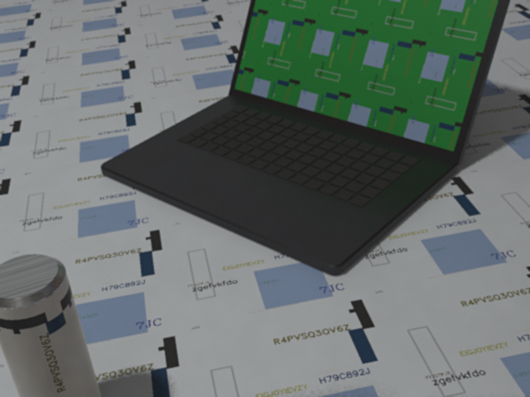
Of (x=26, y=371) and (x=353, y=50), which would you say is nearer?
(x=26, y=371)

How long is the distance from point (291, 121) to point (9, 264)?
47.7 cm

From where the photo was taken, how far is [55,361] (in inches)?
18.84

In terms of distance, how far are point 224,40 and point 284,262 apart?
1.980 feet

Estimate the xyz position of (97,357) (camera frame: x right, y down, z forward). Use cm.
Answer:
(-13.5, 12.8, 59.2)

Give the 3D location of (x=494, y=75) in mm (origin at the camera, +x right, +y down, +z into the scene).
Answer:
(310, -166, 991)

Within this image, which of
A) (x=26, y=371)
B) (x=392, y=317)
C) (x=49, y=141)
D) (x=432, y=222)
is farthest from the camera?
(x=49, y=141)

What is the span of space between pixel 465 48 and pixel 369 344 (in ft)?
1.19

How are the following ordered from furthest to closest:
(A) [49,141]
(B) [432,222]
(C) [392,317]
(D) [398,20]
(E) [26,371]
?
(A) [49,141], (D) [398,20], (B) [432,222], (C) [392,317], (E) [26,371]

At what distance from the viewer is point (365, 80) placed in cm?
85.1

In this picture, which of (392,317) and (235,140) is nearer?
(392,317)

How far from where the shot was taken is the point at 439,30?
2.614ft

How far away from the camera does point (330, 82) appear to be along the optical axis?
88.0 centimetres

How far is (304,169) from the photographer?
796 mm

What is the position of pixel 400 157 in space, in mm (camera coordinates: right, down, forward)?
(147, -45, 799)

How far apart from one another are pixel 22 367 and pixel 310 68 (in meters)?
0.54

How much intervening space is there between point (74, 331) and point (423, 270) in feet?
1.04

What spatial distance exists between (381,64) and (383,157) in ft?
0.37

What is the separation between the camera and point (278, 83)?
926 mm

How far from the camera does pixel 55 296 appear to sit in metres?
0.46

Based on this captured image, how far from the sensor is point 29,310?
45.2cm

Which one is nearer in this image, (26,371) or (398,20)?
(26,371)

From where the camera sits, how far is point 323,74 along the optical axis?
88.6 centimetres
